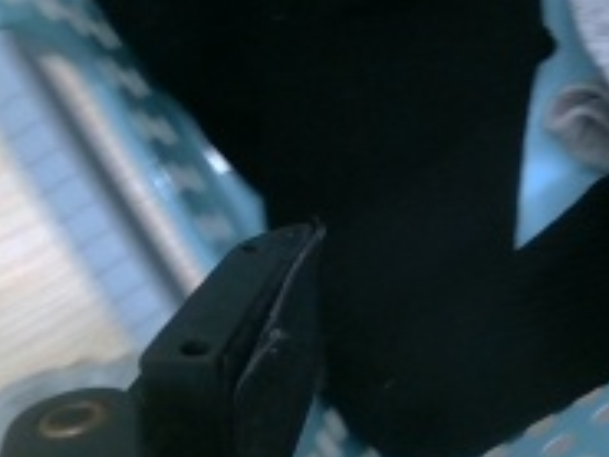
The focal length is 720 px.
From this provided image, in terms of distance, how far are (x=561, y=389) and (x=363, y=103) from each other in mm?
98

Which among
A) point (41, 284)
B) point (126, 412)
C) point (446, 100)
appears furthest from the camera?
point (41, 284)

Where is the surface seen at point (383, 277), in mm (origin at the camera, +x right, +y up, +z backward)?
(24, -15, -212)

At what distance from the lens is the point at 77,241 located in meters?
0.145

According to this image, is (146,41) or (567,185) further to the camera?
(567,185)

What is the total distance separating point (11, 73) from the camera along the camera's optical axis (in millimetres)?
146

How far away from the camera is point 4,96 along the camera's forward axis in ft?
0.480

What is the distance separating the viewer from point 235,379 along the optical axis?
74mm

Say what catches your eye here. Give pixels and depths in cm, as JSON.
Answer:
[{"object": "limp black sock", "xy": [413, 133], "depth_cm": 21.1}]

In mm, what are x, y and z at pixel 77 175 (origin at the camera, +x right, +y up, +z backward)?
(-41, 10, -145)

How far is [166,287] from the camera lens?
0.480 ft

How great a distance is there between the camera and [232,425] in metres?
0.073

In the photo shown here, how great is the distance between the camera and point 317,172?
0.687 feet

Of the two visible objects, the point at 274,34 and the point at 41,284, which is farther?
the point at 41,284

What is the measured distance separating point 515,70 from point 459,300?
0.072 m

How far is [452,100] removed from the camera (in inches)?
8.30

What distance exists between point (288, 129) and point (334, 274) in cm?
4.3
